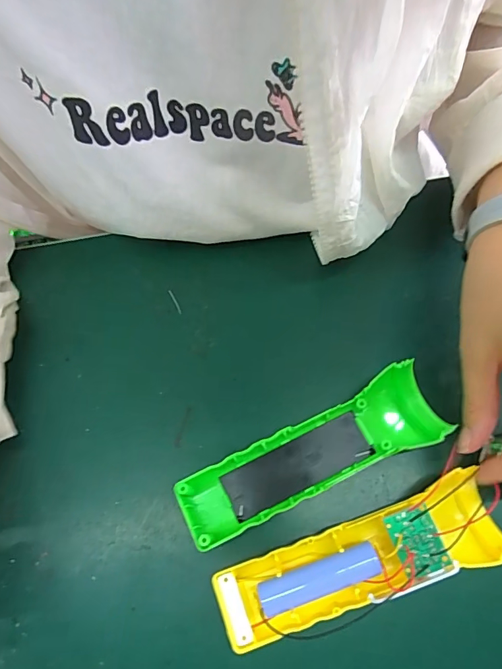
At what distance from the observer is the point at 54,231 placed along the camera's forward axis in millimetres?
340

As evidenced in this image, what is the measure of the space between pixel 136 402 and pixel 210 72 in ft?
0.599

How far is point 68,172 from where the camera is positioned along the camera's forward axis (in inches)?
10.31

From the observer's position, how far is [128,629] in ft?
0.707

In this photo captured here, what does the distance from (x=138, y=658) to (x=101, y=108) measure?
0.960 ft

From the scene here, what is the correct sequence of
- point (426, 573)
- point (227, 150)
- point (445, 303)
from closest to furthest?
1. point (426, 573)
2. point (227, 150)
3. point (445, 303)

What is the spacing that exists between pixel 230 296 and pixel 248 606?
0.646 ft

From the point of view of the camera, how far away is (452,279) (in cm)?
29.2

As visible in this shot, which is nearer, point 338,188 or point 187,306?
point 338,188

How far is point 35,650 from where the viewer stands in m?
0.215

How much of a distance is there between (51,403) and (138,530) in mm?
100

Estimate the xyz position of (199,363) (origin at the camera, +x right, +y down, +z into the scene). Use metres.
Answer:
(-0.034, 0.022, 0.280)

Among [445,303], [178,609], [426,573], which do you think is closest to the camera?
[426,573]

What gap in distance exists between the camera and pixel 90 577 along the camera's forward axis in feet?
0.749

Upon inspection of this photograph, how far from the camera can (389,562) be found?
0.651 ft

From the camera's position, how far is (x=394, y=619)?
21.4 cm

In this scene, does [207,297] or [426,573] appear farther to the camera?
[207,297]

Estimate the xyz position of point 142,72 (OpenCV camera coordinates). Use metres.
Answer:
(-0.052, -0.124, 0.228)

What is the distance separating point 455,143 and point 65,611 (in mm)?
373

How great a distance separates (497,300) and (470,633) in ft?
0.609

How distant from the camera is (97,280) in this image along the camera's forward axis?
12.28 inches

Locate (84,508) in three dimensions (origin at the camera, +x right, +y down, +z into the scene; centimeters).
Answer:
(-10.2, 10.8, 24.6)
